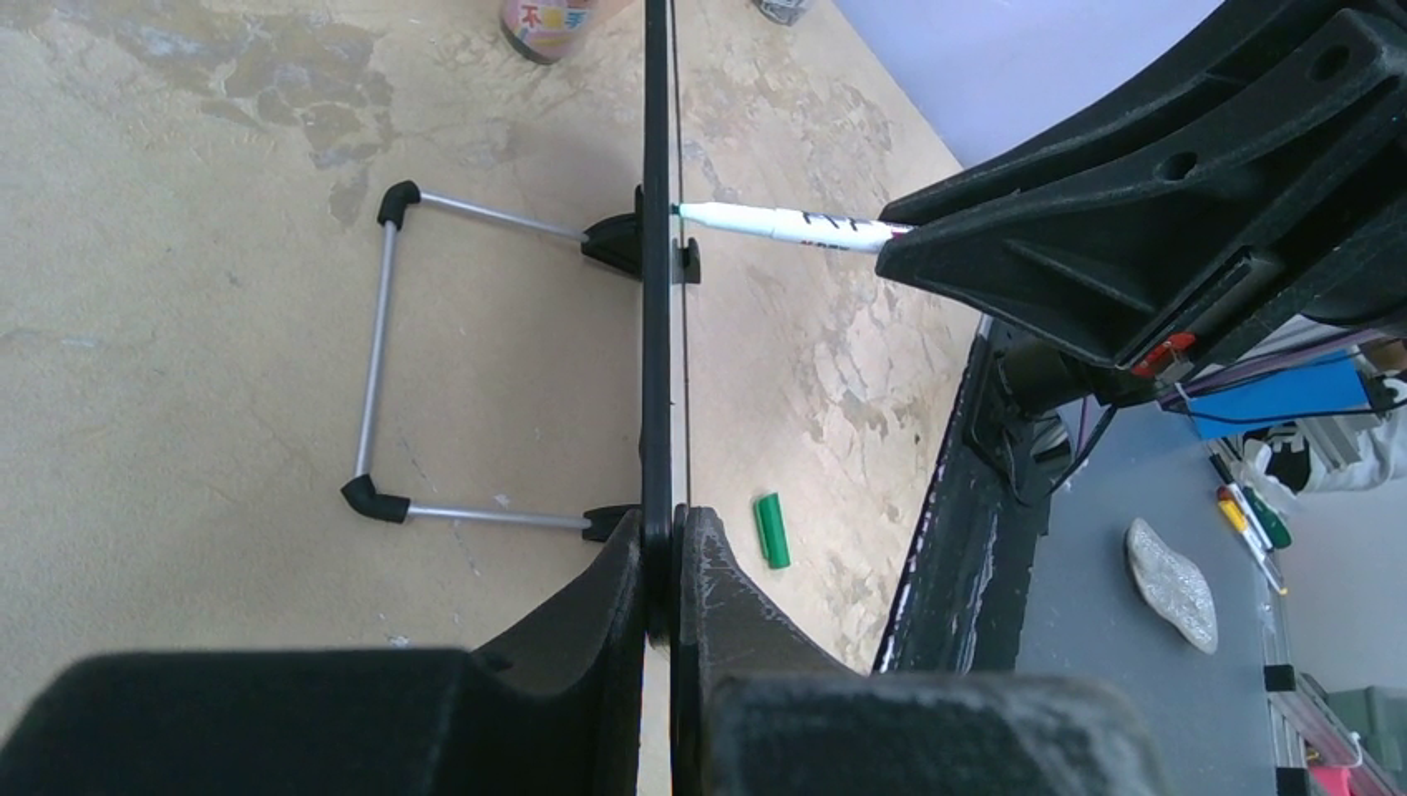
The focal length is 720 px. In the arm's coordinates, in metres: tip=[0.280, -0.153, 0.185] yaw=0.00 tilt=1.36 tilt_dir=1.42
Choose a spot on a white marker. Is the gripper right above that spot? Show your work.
White marker: at (823, 231)
Where the gripper would land: (431, 639)
Offset right in the image ≈ 0.048 m
Offset up in the image ≈ 0.101 m
Image right, in the arm's axes = (cos(yaw), sin(yaw)) = (cos(0.00), sin(0.00)) = (1.000, 0.000)
Image up, in the arm's axes = (-sin(yaw), cos(yaw)) = (0.000, 1.000)
Move = offset right × image right + offset up × image up = 0.048 × (1.000, 0.000) + 0.101 × (0.000, 1.000) = (0.048, 0.101) m
New position = tip + move = (0.280, -0.153) + (0.048, 0.101) = (0.328, -0.052) m
Length of the move = √(0.048² + 0.101²) = 0.112 m
Lined up (within 0.02 m)? 0.112 ≥ 0.02, so no
